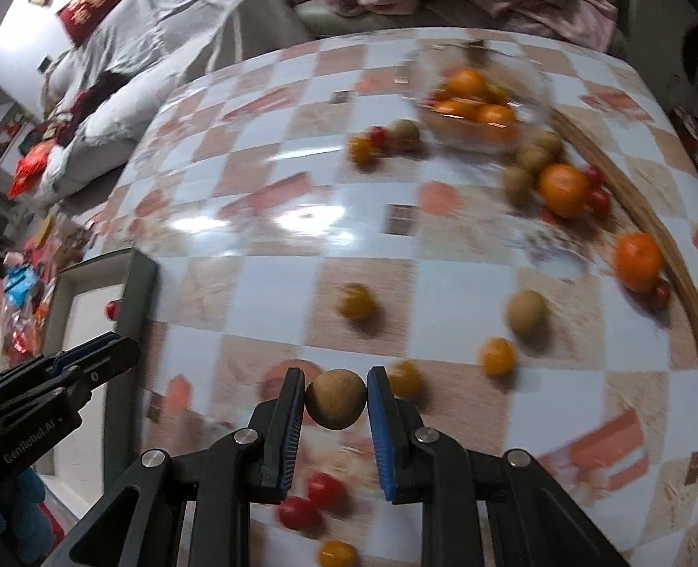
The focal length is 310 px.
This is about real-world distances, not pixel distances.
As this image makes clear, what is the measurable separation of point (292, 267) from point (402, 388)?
11.7 centimetres

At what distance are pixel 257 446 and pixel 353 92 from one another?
1.085ft

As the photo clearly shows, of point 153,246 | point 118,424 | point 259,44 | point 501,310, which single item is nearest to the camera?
point 501,310

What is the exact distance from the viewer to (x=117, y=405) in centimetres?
19.5

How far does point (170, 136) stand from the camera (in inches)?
14.76

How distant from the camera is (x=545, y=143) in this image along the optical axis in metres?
0.180

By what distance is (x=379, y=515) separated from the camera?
14.3cm

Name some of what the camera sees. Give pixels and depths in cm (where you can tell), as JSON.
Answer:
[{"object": "brown round kiwi-like fruit", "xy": [335, 399], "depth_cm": 11.2}, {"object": "checkered table", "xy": [261, 257], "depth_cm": 23.2}, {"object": "wooden strip", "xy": [694, 308]}]

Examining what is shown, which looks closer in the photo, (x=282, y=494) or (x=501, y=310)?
(x=282, y=494)

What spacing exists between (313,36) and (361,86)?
656 millimetres

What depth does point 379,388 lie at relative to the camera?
10.4 cm

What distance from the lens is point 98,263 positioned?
269 millimetres

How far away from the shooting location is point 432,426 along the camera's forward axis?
6.18 inches

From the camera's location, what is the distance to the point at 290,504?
14.3 cm

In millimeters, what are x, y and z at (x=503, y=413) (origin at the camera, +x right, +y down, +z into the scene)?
(89, 72, 149)

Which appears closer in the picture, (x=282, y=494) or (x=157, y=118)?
(x=282, y=494)

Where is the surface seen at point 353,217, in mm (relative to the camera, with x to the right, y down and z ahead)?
(3, -49, 223)

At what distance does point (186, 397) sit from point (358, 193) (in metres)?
0.207
